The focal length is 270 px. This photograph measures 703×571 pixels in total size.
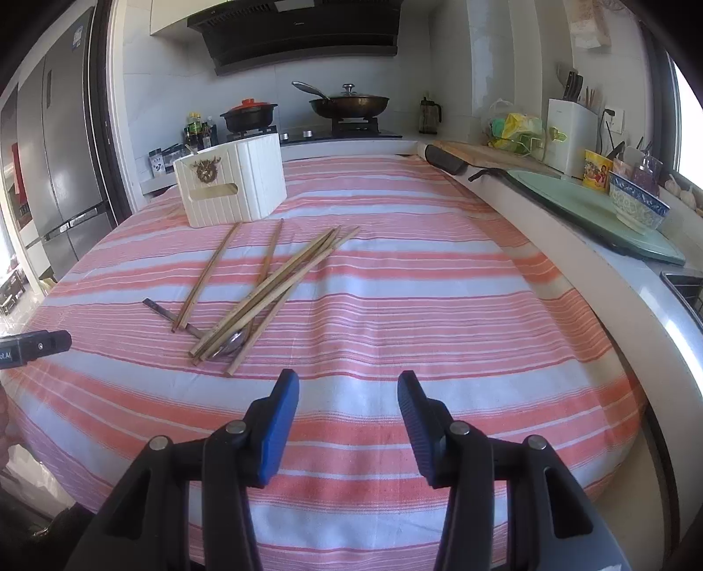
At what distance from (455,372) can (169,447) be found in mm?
161

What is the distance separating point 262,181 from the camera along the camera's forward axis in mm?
355

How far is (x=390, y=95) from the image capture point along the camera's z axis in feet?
3.393

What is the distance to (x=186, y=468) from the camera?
60 mm

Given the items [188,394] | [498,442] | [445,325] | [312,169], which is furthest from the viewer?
[312,169]

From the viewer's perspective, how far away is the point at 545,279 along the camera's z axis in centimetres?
23.6

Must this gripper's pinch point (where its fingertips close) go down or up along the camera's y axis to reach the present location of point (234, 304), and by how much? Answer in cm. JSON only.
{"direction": "up", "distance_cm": 3.6}

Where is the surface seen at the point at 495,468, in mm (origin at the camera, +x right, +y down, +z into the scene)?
(45, 49, 61)

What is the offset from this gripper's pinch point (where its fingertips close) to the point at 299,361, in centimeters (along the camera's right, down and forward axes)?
(-3.2, 0.2, 4.7)

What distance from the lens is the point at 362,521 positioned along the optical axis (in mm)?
98

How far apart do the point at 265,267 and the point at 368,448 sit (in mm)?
204

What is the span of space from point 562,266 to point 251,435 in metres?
0.307

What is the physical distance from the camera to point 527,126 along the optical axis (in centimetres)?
52.8

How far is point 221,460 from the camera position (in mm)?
59

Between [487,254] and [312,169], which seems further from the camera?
[312,169]

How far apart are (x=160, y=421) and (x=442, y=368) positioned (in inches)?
7.45

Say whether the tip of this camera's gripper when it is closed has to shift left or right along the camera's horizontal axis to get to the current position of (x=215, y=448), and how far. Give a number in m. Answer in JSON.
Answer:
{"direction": "left", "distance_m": 0.039}

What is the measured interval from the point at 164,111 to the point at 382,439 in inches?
55.51

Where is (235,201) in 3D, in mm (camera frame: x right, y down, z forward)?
(-164, -152, 356)

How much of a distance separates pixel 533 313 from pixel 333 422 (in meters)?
0.184

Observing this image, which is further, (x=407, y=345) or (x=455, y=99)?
(x=455, y=99)

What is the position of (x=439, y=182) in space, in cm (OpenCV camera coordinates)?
(19.4, -25.3, 50.1)

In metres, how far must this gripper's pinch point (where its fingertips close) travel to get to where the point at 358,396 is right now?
0.029

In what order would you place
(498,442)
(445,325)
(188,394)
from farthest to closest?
(445,325) > (188,394) > (498,442)

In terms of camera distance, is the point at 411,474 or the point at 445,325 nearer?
the point at 411,474

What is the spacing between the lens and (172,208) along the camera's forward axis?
1.641 ft

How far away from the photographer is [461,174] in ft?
1.469
